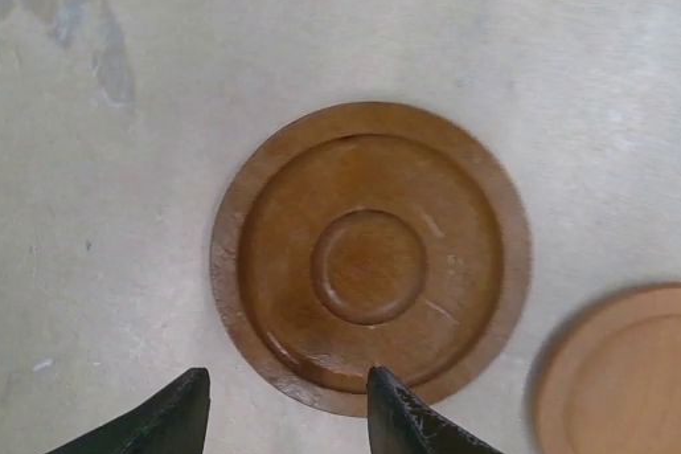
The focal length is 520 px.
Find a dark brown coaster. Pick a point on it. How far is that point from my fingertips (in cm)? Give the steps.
Where the fingertips would meet: at (287, 379), depth ≈ 14.8 cm
Dark brown coaster: at (372, 236), depth ≈ 17.8 cm
Ahead = object depth − fingertip depth = 17.8 − 14.8 = 3.0 cm
Right of the fingertips ≈ 2.8 cm
Down from the fingertips ≈ -4.4 cm
Straight-line distance = √(ahead² + right² + down²) = √(3.0² + 2.8² + (-4.4)²) = 6.0 cm
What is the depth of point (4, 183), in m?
0.19
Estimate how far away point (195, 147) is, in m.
0.18
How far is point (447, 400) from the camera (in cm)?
19.6
